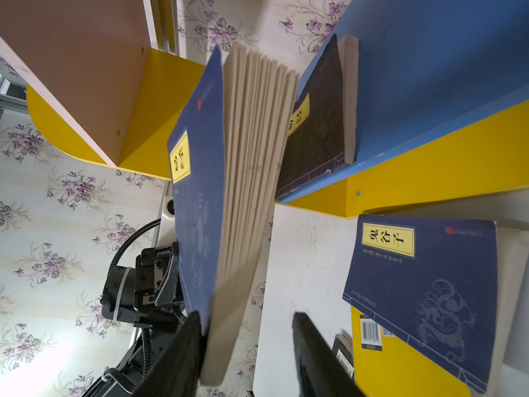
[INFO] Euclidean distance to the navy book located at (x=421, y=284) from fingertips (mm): 239
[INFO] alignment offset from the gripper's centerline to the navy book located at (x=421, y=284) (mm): right: 189 and down: 98
